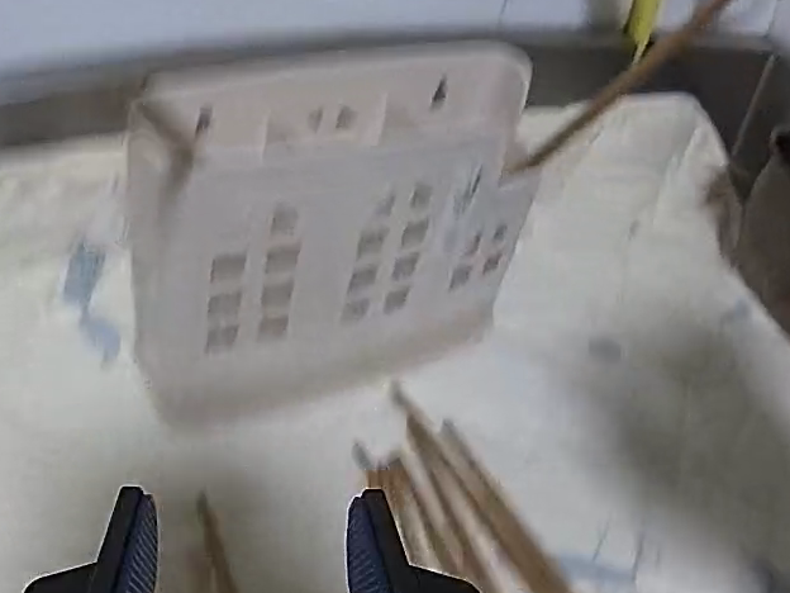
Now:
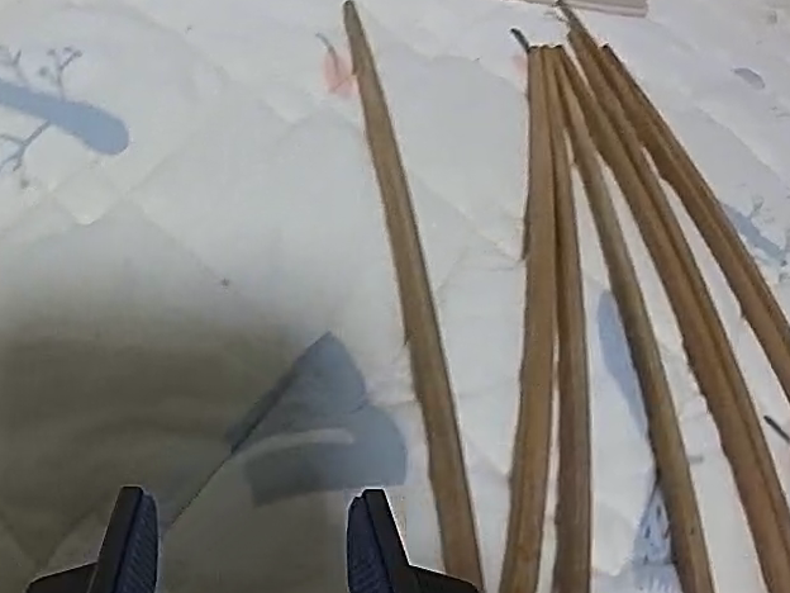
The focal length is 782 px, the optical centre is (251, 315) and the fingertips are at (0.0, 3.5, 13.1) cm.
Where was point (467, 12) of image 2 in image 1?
[311, 438]
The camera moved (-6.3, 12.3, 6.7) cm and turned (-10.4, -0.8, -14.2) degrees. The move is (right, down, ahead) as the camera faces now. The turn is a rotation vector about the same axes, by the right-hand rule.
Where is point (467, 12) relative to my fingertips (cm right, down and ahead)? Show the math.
Same point in image 1: (311, 438)
Lens distortion: too large to triangulate
Depth ~ 29.5 cm
Right of the camera ~ 8.9 cm
Down from the camera ~ -12.4 cm
From the fingertips = (right, down, depth) - fingertips = (8.9, -12.4, 29.5) - (0.0, 3.5, 13.1) = (8.9, -15.9, 16.4) cm
Is that point where the fingertips would close? no
